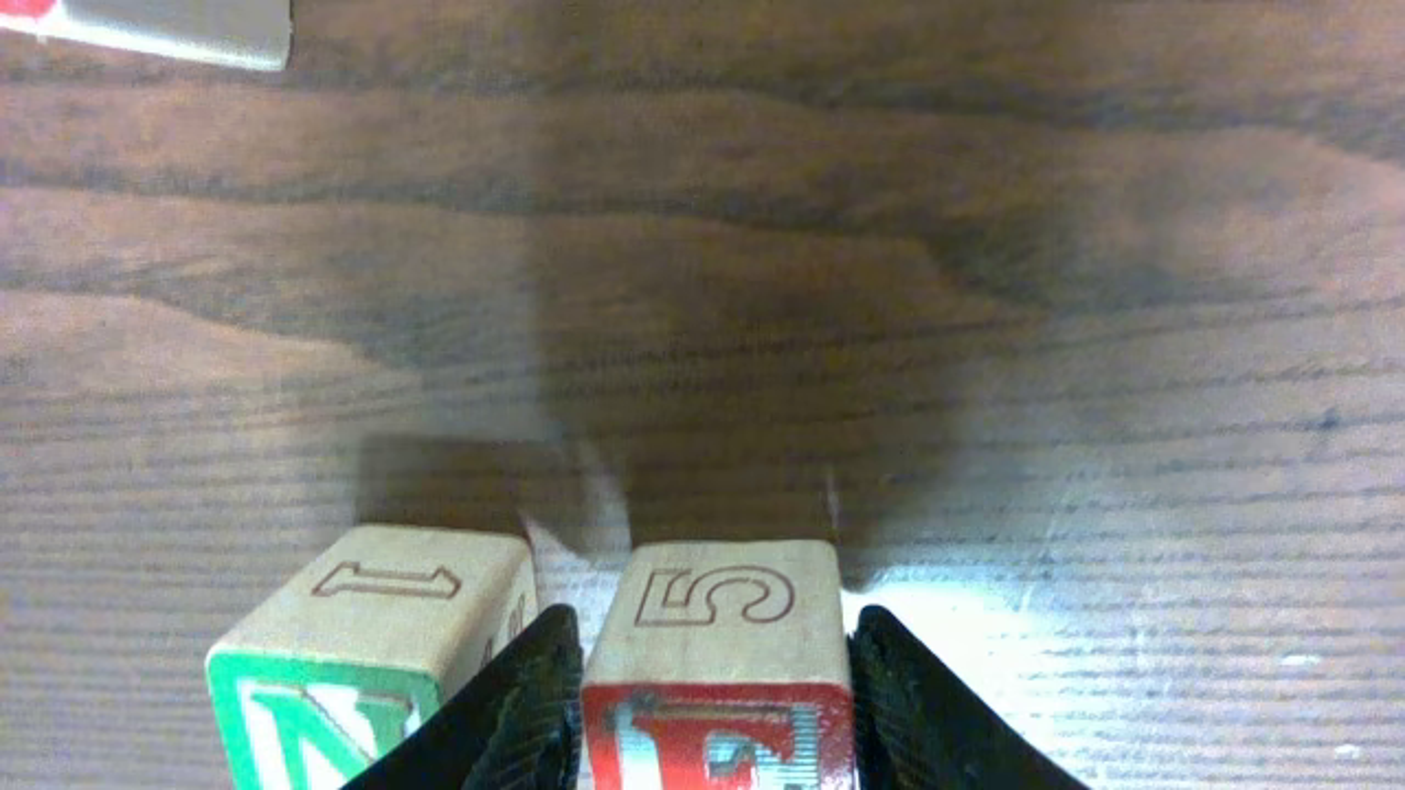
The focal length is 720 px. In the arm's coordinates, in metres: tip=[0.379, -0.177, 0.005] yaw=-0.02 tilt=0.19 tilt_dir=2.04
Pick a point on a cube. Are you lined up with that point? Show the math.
Cube: at (714, 698)
Where the gripper would land: (701, 647)
Error right in the picture ≈ 0.004 m
Error up in the picture ≈ 0.007 m (measured parallel to the ground, though from here the point appears below the landing spot)
Picture right, in the arm's axes = (cos(yaw), sin(yaw)) = (cos(-0.02), sin(-0.02)) = (1.000, -0.020)
Picture up, in the arm's axes = (-sin(yaw), cos(yaw)) = (0.020, 1.000)
Move = error right × picture right + error up × picture up = 0.004 × (1.000, -0.020) + 0.007 × (0.020, 1.000) = (0.004, 0.007) m
Target = tip + move = (0.379, -0.177) + (0.004, 0.007) = (0.383, -0.170) m
Length of the move = √(0.004² + 0.007²) = 0.008 m
Lined up (within 0.02 m)? 0.008 < 0.02, so yes
